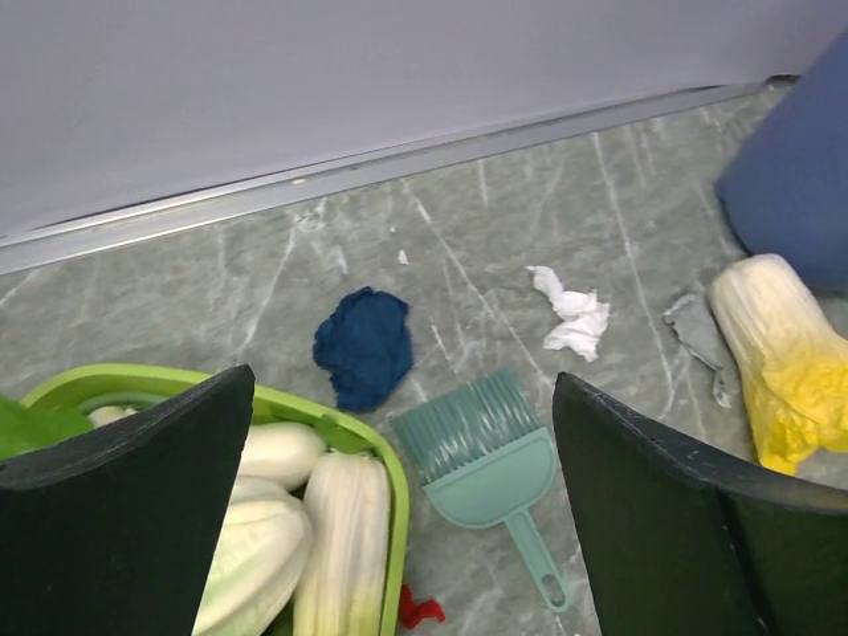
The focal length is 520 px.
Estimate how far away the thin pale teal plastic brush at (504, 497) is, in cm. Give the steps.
True size ≈ 19.5 cm
Edges: (450, 393), (564, 610)
Apparent size = √((564 - 450)² + (610 - 393)²) = 245 px
Depth = focal length · true size / apparent size = 520 · 19.5 / 245 = 41.4 cm
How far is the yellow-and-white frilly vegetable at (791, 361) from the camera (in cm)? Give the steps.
True size ≈ 17.7 cm
Edges: (759, 256), (817, 446)
Apparent size = √((817 - 759)² + (446 - 256)²) = 199 px
Depth = focal length · true size / apparent size = 520 · 17.7 / 199 = 46.3 cm
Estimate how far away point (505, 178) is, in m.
0.565
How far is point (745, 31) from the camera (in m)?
0.590
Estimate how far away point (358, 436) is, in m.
0.362
